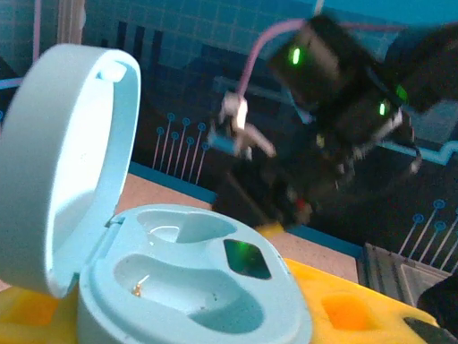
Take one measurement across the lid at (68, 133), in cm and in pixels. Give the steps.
True size ≈ 3.9 cm
Opposite edges: (27, 288), (92, 47)
Apparent size = sqrt((92 - 27)^2 + (288 - 47)^2) = 250 px
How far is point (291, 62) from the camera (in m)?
0.292
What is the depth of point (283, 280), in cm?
6.3
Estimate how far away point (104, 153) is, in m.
0.093
